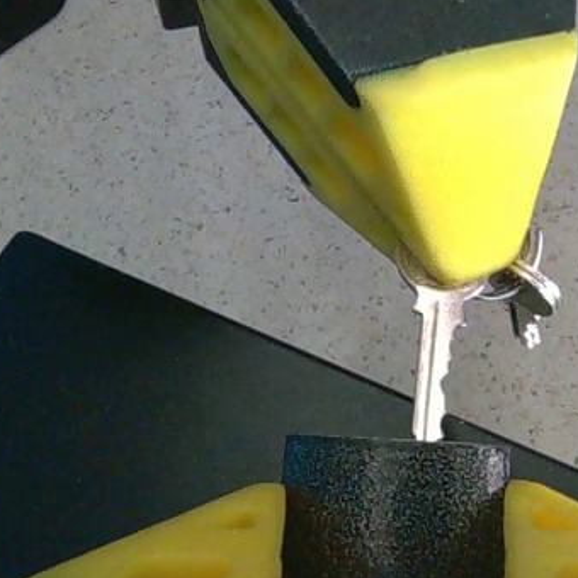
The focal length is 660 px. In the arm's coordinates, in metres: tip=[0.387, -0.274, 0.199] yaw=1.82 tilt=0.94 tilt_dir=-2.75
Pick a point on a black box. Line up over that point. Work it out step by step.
Black box: at (62, 441)
Where the gripper would land: (391, 527)
Gap right in the image ≈ -0.062 m
Gap up in the image ≈ 0.016 m
Image right, in the arm's axes = (cos(yaw), sin(yaw)) = (cos(1.82), sin(1.82)) = (-0.247, 0.969)
Image up, in the arm's axes = (-sin(yaw), cos(yaw)) = (-0.969, -0.247)
Move = gap right × image right + gap up × image up = -0.062 × (-0.247, 0.969) + 0.016 × (-0.969, -0.247) = (0.000, -0.064) m
Goal = tip + move = (0.387, -0.274) + (0.000, -0.064) = (0.387, -0.338) m
Distance to move = √(0.000² + (-0.064)²) = 0.064 m
Already lined up (within 0.02 m)? 0.064 ≥ 0.02, so no
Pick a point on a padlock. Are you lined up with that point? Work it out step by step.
Padlock: at (398, 543)
Where the gripper would land: (391, 527)
Gap right in the image ≈ 0.002 m
Gap up in the image ≈ -0.003 m
Image right, in the arm's axes = (cos(yaw), sin(yaw)) = (cos(1.82), sin(1.82)) = (-0.247, 0.969)
Image up, in the arm's axes = (-sin(yaw), cos(yaw)) = (-0.969, -0.247)
Move = gap right × image right + gap up × image up = 0.002 × (-0.247, 0.969) + (-0.003) × (-0.969, -0.247) = (0.002, 0.003) m
Goal = tip + move = (0.387, -0.274) + (0.002, 0.003) = (0.389, -0.271) m
Distance to move = √(0.002² + 0.003²) = 0.004 m
Lined up (within 0.02 m)? 0.004 < 0.02, so yes
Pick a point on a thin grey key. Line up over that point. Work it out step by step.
Thin grey key: at (432, 362)
Where the gripper would land: (391, 527)
Gap right in the image ≈ 0.006 m
Gap up in the image ≈ 0.024 m
Image right, in the arm's axes = (cos(yaw), sin(yaw)) = (cos(1.82), sin(1.82)) = (-0.247, 0.969)
Image up, in the arm's axes = (-sin(yaw), cos(yaw)) = (-0.969, -0.247)
Move = gap right × image right + gap up × image up = 0.006 × (-0.247, 0.969) + 0.024 × (-0.969, -0.247) = (-0.025, 0.000) m
Goal = tip + move = (0.387, -0.274) + (-0.025, 0.000) = (0.362, -0.274) m
Distance to move = √((-0.025)² + 0.000²) = 0.025 m
Already lined up (within 0.02 m)? 0.025 ≥ 0.02, so no
